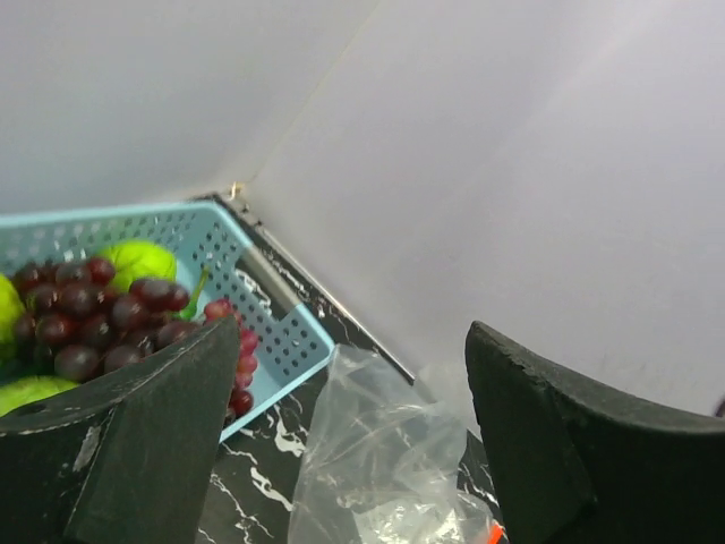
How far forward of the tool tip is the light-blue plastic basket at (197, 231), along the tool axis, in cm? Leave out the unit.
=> 25.6
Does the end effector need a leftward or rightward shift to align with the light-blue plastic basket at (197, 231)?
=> left
